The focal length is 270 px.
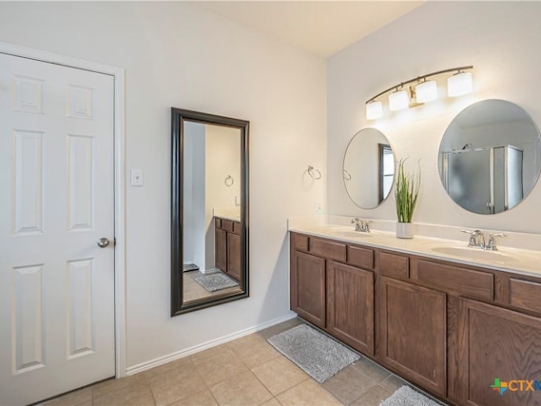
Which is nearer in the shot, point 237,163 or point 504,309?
point 504,309

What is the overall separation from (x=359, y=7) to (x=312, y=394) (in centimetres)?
277

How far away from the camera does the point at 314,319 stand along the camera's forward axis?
238 centimetres

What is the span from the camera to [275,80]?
251 centimetres

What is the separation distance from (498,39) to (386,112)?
32.7 inches

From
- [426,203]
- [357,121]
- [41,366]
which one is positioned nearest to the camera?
[41,366]

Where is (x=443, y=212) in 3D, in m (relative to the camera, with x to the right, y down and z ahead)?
(1.29, 0.07, 2.03)

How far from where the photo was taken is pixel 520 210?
1683 millimetres

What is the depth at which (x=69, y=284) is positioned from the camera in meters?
1.65

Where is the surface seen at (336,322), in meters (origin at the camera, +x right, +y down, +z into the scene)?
(0.53, 0.96, 2.18)

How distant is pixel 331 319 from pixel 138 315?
4.79 feet

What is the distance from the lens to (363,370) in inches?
74.2

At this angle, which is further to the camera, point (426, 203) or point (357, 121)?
point (357, 121)

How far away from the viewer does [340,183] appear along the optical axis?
280cm

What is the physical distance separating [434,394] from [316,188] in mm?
1851

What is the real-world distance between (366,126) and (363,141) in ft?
0.44

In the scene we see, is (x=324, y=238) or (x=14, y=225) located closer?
(x=14, y=225)

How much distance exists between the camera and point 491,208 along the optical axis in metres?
1.79

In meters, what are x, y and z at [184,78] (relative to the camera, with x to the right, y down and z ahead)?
(-0.64, -0.93, 2.02)

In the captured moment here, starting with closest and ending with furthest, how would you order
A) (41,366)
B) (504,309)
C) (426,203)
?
(504,309) → (41,366) → (426,203)

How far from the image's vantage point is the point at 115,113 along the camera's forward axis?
5.78 ft

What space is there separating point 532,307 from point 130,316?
2221 millimetres

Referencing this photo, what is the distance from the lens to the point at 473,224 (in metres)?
1.88
